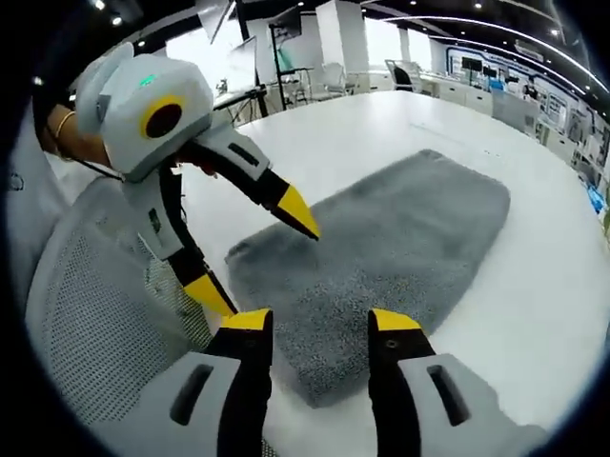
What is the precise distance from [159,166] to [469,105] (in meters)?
2.90

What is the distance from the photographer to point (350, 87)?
10.577 feet

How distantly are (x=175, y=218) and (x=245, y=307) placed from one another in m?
0.10

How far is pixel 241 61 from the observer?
632mm

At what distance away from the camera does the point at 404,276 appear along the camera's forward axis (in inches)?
6.37

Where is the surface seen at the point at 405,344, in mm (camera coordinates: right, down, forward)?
(38, 51, 67)

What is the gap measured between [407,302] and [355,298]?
44 millimetres

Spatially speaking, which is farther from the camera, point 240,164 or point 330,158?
point 330,158

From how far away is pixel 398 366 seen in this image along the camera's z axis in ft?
0.18

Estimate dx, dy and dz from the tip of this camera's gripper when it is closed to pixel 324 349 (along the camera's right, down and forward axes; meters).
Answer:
(-0.004, 0.041, 0.003)

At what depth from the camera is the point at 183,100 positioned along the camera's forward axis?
0.07 metres

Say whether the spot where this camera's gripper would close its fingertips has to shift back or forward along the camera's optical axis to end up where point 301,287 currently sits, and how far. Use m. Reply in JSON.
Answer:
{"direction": "forward", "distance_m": 0.046}

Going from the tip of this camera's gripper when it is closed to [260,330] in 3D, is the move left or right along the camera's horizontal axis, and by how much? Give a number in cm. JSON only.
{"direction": "left", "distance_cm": 3.7}

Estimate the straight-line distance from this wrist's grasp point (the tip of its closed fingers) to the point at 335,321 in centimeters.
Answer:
2.9

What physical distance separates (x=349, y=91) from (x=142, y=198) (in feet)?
13.53

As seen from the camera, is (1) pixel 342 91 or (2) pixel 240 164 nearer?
(2) pixel 240 164

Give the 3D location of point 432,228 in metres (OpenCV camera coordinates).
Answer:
(0.127, 0.007, 0.192)

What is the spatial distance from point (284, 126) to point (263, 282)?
50.4 cm

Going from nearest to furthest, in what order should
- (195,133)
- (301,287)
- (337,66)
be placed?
1. (195,133)
2. (301,287)
3. (337,66)

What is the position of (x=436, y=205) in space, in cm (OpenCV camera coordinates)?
(14.8, -2.1, 21.4)

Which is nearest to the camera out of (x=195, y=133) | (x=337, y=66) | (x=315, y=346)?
(x=195, y=133)

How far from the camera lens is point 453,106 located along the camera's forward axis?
669 millimetres

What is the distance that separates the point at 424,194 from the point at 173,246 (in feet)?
0.88

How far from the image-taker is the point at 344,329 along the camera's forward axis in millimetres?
139

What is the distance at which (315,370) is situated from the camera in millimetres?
119

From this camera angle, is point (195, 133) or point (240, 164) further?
point (240, 164)

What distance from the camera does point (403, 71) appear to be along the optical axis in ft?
6.11
